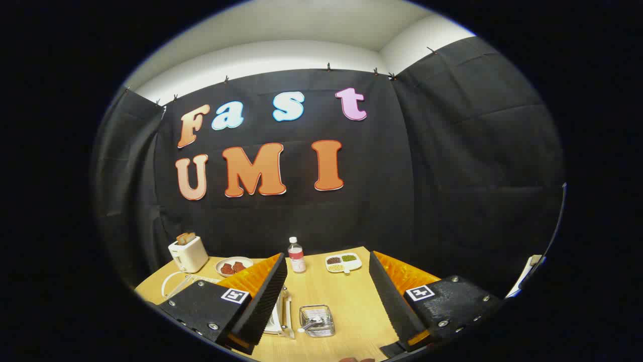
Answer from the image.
distance camera to the wooden table at (346, 301): 37 cm
straight-line distance the spot at (340, 186) to the wooden table at (346, 301): 60 cm
distance between the spot at (243, 247) and the spot at (232, 148): 61 cm
point-to-point distance the spot at (188, 211)–the spot at (321, 122): 98 cm
range to the spot at (232, 148): 75 cm
camera-to-spot at (300, 179) distance: 80 cm
front-most of the spot at (348, 269), the spot at (188, 211): The spot at (348, 269)
